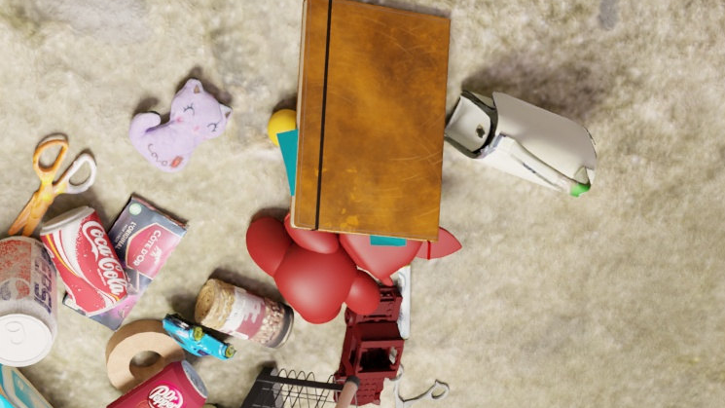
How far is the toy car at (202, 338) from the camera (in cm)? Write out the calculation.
Edges: (162, 318), (228, 359)
Physical span ≈ 9.1 cm
Apparent span = √((228 - 162)² + (359 - 318)²) = 78 px
Focal length ≈ 890 px
Distance from the camera = focal length × physical span / apparent span = 890 × 9.1 / 78 = 103.8 cm
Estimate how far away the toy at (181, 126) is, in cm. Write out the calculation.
Edges: (142, 156), (212, 95)
Physical span ≈ 9.5 cm
Apparent span = √((212 - 142)² + (156 - 95)²) = 93 px
Distance from the camera = focal length × physical span / apparent span = 890 × 9.5 / 93 = 90.9 cm
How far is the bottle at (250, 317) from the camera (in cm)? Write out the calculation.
Edges: (197, 297), (291, 331)
Physical span ≈ 11.7 cm
Apparent span = √((291 - 197)² + (331 - 297)²) = 100 px
Distance from the camera = focal length × physical span / apparent span = 890 × 11.7 / 100 = 104.1 cm
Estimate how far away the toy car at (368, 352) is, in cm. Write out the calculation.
Edges: (383, 284), (360, 405)
Physical span ≈ 15.4 cm
Apparent span = √((383 - 360)² + (405 - 284)²) = 123 px
Distance from the camera = focal length × physical span / apparent span = 890 × 15.4 / 123 = 111.4 cm
